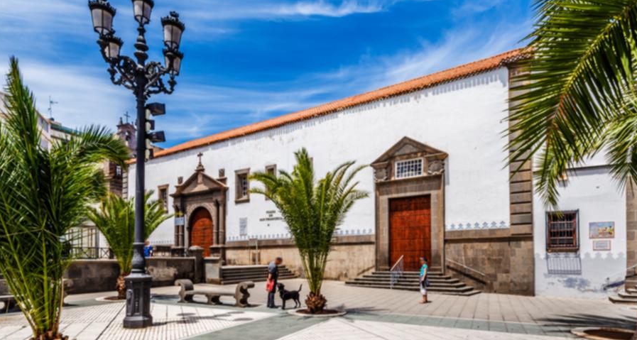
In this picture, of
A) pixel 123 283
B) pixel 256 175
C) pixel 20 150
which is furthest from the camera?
pixel 123 283

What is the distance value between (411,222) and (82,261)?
11.8m

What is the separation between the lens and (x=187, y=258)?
21.0 metres

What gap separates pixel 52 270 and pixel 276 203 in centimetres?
748

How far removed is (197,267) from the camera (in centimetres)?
2111

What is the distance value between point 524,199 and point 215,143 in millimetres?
17173

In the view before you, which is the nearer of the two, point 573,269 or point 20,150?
point 20,150

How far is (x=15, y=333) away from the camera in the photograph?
957 cm

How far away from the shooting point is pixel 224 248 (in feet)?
84.2

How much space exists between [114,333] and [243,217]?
1569cm

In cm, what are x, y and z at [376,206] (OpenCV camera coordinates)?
(235, 147, 1968)

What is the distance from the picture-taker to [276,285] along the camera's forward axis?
1459cm

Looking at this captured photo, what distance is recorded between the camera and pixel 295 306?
13418 millimetres

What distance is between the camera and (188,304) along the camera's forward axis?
1387 cm

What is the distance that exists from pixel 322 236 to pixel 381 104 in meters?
9.48

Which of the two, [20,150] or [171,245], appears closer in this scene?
[20,150]

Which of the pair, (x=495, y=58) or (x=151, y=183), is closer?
(x=495, y=58)

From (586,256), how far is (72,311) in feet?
47.0

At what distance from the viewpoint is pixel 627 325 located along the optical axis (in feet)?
30.9

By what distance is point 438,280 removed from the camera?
54.7ft

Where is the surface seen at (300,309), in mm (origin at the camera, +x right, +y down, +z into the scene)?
(-422, 3455, 12113)

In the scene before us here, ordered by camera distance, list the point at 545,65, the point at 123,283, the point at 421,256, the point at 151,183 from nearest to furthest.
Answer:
1. the point at 545,65
2. the point at 123,283
3. the point at 421,256
4. the point at 151,183

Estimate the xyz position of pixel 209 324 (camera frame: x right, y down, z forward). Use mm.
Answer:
(-2253, 3226, 10403)
